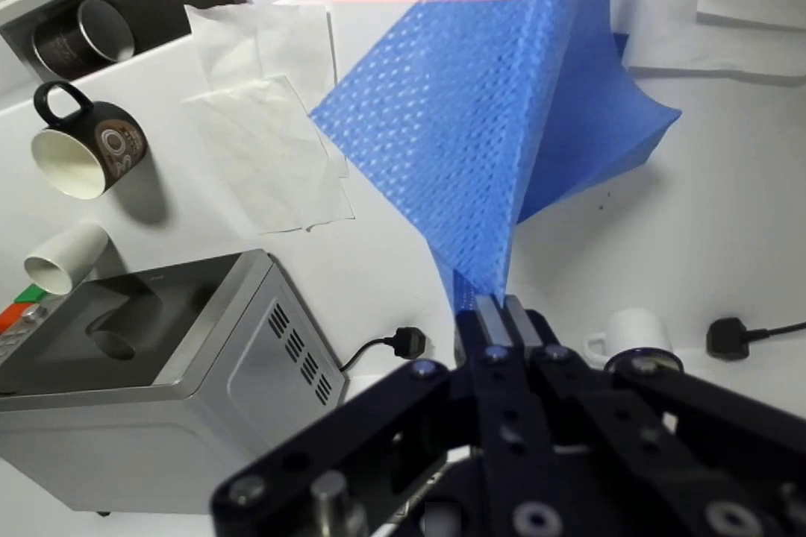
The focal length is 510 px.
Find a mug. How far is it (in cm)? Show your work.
Pixel: (91, 146)
Endpoints: (59, 189), (100, 102)
Size in pixels = √((100 - 59)² + (189 - 102)²) = 96 px
Physical size ≈ 11.8 cm
Distance from the camera = focal length · physical size / size in pixels = 510 · 11.8 / 96 = 62.7 cm
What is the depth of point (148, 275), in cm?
77.7
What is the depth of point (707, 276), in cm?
61.7
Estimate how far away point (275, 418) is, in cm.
67.2
